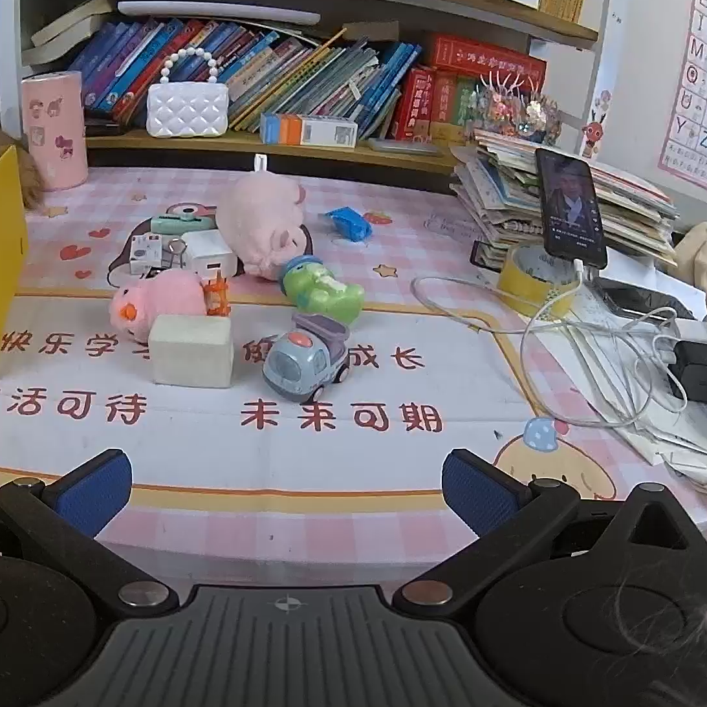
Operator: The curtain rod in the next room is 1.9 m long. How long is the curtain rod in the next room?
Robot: 1.9 m
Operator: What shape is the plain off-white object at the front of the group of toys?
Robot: A rectangular block
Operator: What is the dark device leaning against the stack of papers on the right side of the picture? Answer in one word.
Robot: Phone
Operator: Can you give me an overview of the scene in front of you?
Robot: A table with a pink checked cover printed with Chinese characters holds a cluster of small toys and other little objects. Behind it is a shelf full of books, and on the right are a pile of papers, a roll of yellow tape and a tangle of white cable. My dark gripper is visible along the bottom of the view.
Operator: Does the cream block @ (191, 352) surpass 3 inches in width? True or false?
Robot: False
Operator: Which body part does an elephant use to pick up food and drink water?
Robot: An elephant uses its trunk to pick up food and draw up water.
